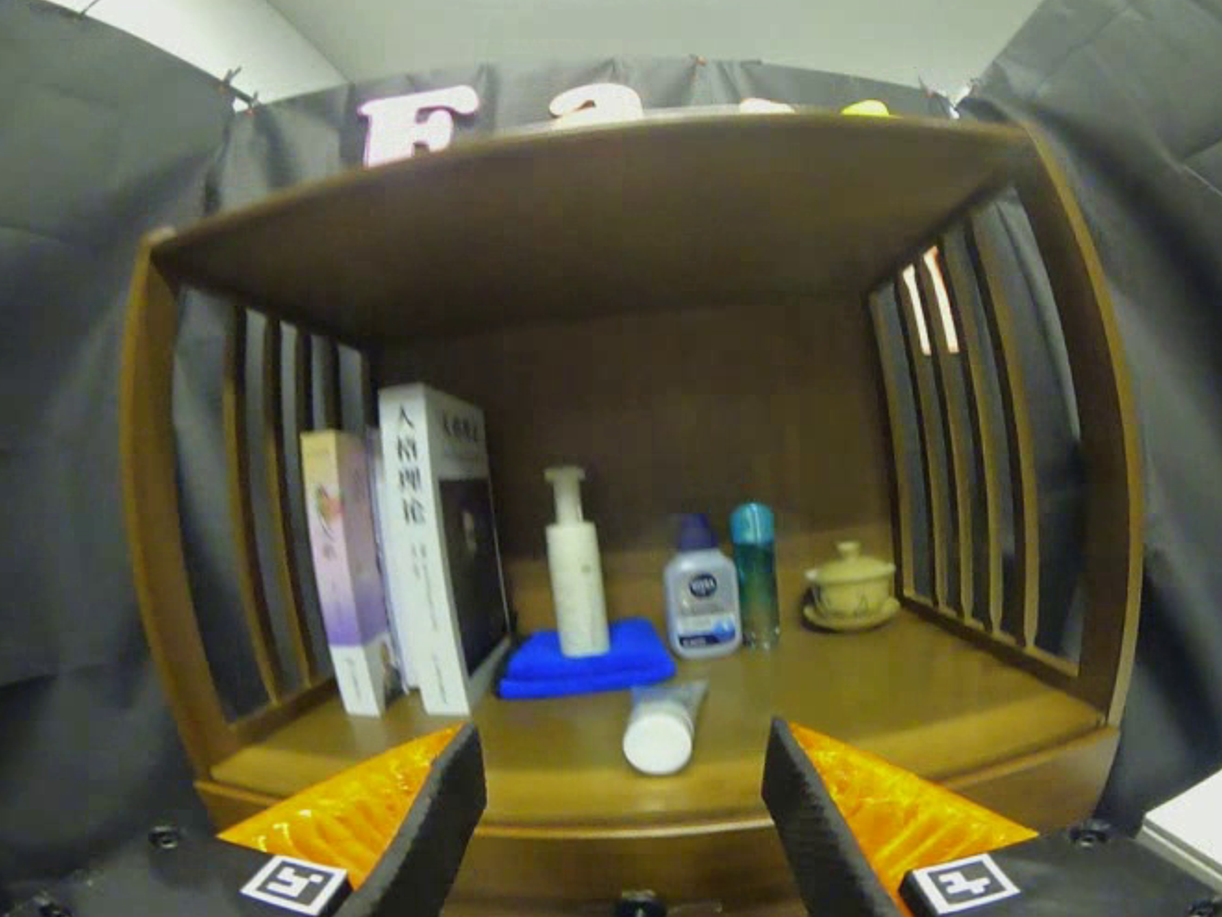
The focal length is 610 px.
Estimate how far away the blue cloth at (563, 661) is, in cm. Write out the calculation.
True size ≈ 12.3 cm
Edge pixels: (507, 668), (665, 649)
Size in pixels = sqrt((665 - 507)^2 + (668 - 649)^2) = 159 px
Depth = focal length * true size / size in pixels = 610 * 12.3 / 159 = 47.2 cm
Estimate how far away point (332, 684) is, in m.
0.42
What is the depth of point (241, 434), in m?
0.36
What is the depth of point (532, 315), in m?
0.56
